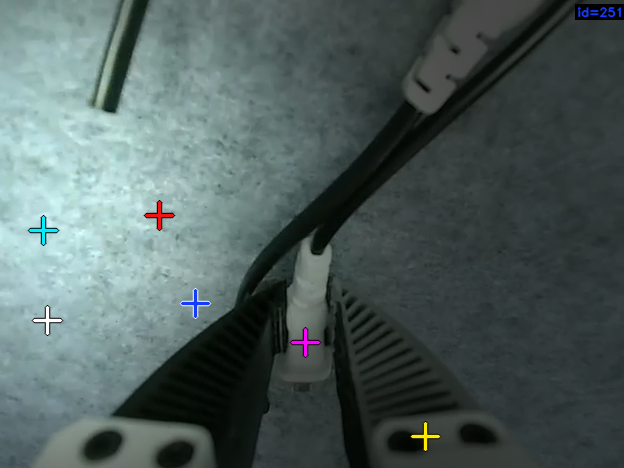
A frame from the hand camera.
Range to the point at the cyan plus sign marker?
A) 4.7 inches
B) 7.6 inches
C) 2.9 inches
A
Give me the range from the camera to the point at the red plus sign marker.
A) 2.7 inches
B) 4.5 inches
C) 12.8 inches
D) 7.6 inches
B
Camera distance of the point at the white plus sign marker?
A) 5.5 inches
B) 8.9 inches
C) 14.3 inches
A
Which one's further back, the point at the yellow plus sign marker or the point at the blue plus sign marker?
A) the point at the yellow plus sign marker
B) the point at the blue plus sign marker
B
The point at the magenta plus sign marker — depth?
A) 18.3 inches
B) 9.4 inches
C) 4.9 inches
C
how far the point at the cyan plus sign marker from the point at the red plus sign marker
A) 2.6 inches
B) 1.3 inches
B
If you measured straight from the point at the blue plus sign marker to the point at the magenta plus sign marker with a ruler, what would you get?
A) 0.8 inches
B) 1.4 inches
B
